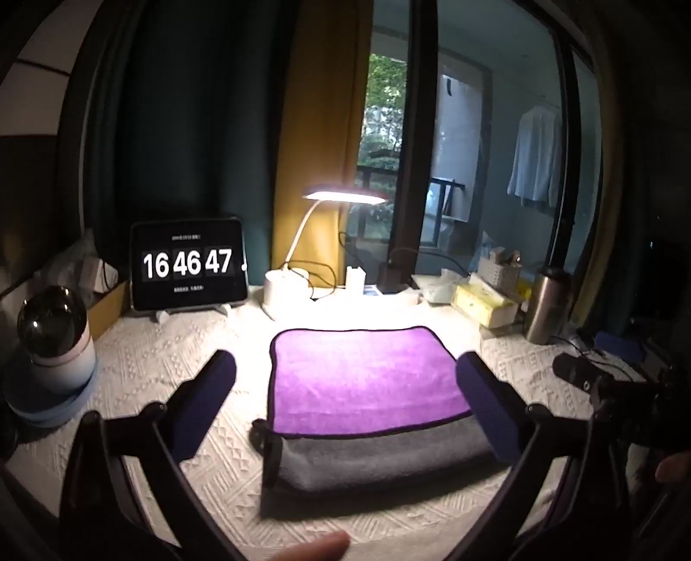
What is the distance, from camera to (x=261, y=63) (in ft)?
1.267

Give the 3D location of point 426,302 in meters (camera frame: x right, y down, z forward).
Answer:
(0.210, 0.059, 0.648)

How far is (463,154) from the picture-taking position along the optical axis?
2.261m

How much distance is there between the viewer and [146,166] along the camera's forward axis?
0.416 m

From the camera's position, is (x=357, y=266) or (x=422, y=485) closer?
(x=422, y=485)

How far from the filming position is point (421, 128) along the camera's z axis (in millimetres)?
631

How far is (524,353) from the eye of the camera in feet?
1.425

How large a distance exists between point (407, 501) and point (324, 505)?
8.2cm

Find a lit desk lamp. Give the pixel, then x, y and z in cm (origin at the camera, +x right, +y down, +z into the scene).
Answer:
[346,196], at (0.4, -12.4, 38.7)

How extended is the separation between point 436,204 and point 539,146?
3.869ft

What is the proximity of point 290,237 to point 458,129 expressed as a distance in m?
2.605

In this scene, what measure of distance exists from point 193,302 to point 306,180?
33.6cm

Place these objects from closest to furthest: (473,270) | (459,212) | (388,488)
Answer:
(388,488)
(473,270)
(459,212)

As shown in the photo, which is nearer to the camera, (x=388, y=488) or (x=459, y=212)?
(x=388, y=488)

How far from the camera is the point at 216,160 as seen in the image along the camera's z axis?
1.529 ft

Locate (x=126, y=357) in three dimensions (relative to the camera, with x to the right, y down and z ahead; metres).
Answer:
(-0.346, 0.125, 0.302)

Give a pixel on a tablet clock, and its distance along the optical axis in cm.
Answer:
[189, 263], 46.8 cm

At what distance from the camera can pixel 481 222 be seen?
2.286m

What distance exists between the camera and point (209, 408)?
0.254 feet
